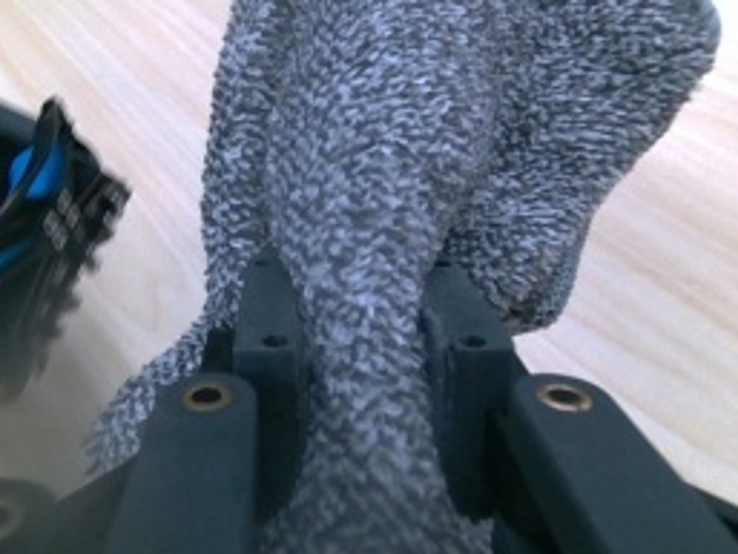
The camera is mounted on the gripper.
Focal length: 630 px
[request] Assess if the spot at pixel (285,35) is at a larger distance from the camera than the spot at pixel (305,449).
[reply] yep
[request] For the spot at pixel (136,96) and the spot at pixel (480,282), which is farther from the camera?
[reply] Of the two, the spot at pixel (136,96) and the spot at pixel (480,282), the farther is the spot at pixel (136,96).
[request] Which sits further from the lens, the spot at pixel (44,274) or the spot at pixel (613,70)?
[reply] When the spot at pixel (613,70) and the spot at pixel (44,274) are compared by camera distance, the farther is the spot at pixel (44,274).
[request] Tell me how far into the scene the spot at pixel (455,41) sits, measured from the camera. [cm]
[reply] Along the camera's viewing axis, the spot at pixel (455,41) is 9.5 cm out.
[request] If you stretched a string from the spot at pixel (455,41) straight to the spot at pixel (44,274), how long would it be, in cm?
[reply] The segment joining the spot at pixel (455,41) and the spot at pixel (44,274) has a length of 10.2 cm.
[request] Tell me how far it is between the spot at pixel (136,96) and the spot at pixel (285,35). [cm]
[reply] Measured in 3D, the distance from the spot at pixel (136,96) to the spot at pixel (285,35) is 27.0 cm.
